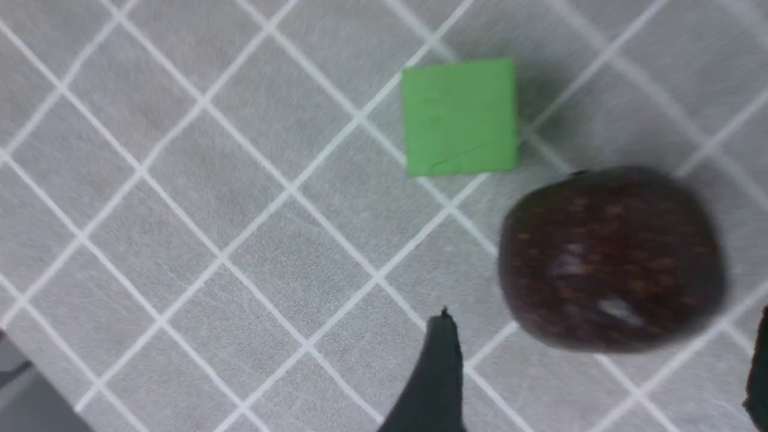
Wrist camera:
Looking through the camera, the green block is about 0.167 m away.
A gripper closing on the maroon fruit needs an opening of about 0.062 m.
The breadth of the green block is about 0.035 m.
